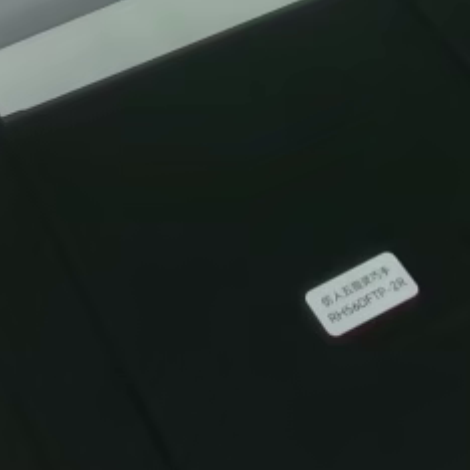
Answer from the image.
Give me a length estimate for the small white label at (372,288). Use centimeters. Number only. -> 3
Is the small white label at (372,288) more than 2.7 cm wide, edge to edge? Reply YES or NO. -> NO.
